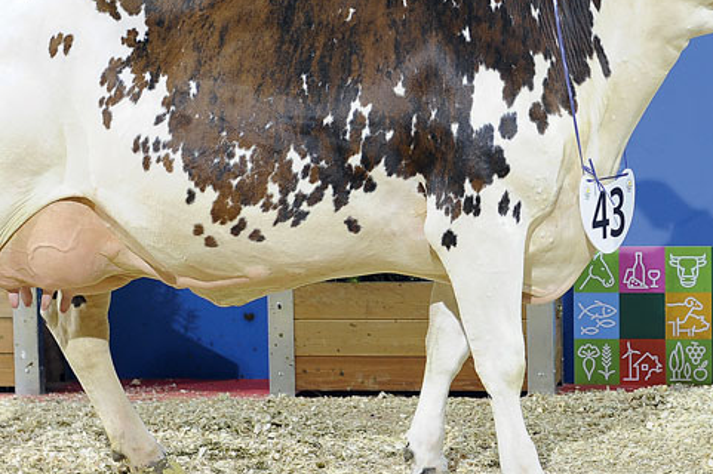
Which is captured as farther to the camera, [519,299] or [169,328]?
[169,328]

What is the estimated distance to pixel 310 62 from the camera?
374cm

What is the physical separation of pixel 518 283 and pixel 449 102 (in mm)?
497

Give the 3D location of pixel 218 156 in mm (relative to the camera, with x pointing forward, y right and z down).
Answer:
(3736, -359, -213)

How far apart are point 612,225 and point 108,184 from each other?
1.34 m

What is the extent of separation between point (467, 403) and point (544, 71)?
2.41 meters

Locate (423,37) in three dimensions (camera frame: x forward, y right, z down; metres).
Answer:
(3.69, 0.17, -0.53)

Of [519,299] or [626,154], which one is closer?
[519,299]

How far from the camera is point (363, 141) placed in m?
3.67

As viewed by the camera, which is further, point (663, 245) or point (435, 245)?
point (663, 245)

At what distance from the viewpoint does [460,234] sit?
3.56m

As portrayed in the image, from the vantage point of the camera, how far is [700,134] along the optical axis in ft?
20.4

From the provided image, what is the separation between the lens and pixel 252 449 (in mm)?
4896

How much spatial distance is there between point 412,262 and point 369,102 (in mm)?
450

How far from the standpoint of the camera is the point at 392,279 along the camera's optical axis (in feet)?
20.0

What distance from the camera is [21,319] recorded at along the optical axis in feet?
20.6

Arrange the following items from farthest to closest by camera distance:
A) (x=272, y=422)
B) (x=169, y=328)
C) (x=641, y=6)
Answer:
1. (x=169, y=328)
2. (x=272, y=422)
3. (x=641, y=6)

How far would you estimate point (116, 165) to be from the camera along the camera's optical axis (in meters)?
3.79

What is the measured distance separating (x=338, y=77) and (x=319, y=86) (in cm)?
6

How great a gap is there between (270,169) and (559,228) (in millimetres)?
774

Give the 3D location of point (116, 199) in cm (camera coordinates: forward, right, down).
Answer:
(382, -63, -10)

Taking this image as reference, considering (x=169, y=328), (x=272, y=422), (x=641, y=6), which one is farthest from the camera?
(x=169, y=328)

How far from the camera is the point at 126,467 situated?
4.52 meters
